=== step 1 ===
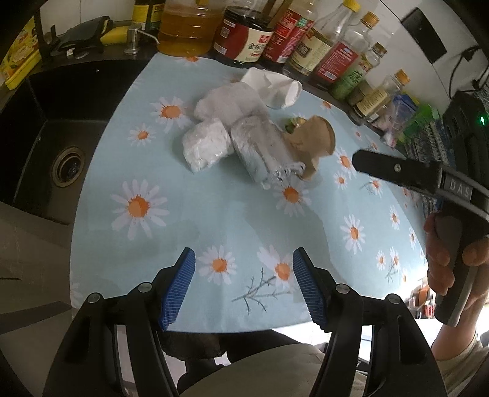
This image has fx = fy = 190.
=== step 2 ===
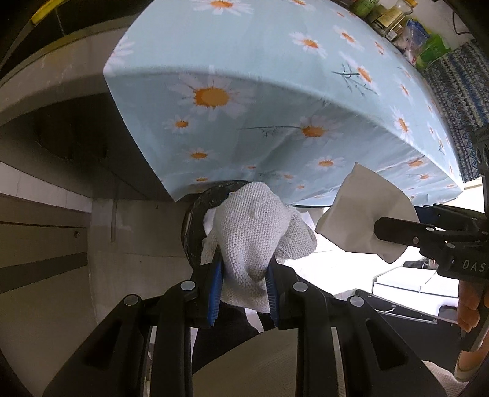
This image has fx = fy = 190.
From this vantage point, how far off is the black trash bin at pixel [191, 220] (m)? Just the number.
0.402
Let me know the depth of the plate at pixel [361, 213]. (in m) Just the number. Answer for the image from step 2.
0.132
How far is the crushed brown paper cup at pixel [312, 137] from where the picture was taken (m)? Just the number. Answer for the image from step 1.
0.186
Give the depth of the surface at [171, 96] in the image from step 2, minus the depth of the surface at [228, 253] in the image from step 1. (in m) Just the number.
-0.075
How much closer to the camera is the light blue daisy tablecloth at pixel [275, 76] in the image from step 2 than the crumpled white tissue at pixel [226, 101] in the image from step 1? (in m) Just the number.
0.091
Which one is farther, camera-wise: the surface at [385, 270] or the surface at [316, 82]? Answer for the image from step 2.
surface at [385, 270]
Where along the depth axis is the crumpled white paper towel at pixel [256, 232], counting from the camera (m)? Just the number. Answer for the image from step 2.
0.103
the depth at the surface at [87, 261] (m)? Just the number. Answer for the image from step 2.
0.709
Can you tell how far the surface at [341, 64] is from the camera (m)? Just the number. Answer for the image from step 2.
0.134
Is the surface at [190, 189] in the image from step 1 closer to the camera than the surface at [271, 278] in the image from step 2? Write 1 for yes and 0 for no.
0
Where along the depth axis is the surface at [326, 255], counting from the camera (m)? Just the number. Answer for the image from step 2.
1.112
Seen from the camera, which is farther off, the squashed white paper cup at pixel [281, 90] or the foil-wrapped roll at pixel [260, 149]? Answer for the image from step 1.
squashed white paper cup
